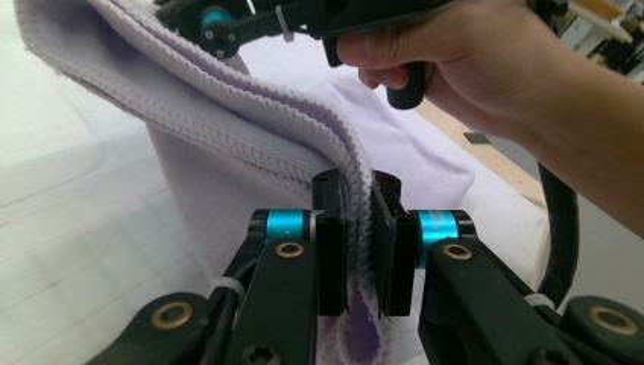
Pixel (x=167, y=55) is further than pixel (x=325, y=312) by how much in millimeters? around 22 mm
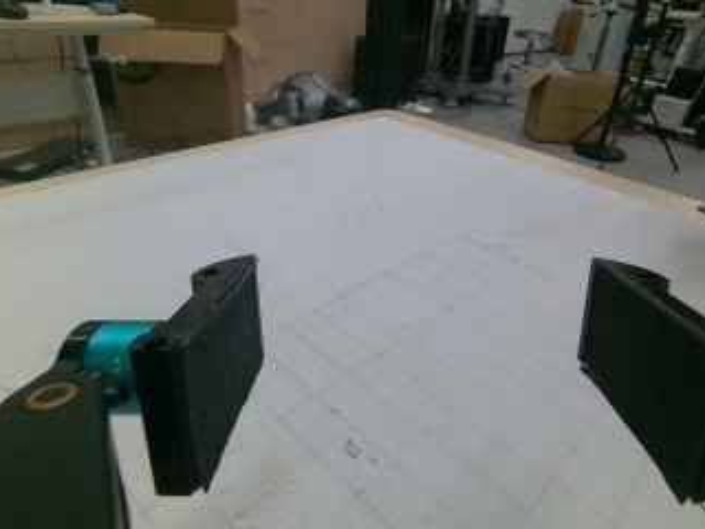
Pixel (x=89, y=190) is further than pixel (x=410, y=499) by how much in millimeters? around 217 mm
